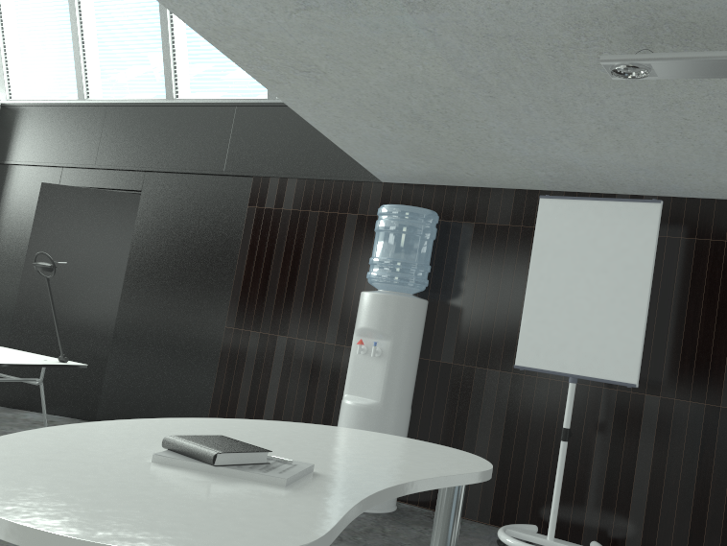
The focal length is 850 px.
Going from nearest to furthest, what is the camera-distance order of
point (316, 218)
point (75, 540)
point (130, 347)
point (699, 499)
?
point (75, 540) → point (699, 499) → point (316, 218) → point (130, 347)

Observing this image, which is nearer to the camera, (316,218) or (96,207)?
(316,218)

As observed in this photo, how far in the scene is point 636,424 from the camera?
4.65 m

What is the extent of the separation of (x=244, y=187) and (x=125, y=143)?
4.22 feet

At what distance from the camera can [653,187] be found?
4.63m

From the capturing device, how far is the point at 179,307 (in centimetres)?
633

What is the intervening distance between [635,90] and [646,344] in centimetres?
166

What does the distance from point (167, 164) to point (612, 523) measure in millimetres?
4089

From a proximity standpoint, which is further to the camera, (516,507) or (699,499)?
(516,507)

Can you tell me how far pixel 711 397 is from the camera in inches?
177

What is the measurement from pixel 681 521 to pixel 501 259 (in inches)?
68.7

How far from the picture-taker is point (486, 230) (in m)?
5.22

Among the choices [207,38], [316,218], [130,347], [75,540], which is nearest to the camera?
[75,540]

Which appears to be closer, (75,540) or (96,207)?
(75,540)

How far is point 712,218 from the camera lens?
459 centimetres

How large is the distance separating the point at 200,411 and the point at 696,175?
3.70m

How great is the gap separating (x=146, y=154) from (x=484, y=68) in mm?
3770

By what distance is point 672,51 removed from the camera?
10.4ft

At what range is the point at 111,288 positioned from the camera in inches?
265

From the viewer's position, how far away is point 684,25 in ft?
9.82

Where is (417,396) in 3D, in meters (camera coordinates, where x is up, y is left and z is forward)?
(-0.77, -0.34, 5.30)

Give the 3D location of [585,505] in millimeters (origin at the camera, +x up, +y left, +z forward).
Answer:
(-1287, -1233, 4751)

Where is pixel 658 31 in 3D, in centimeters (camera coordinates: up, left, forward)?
(88, -108, 307)
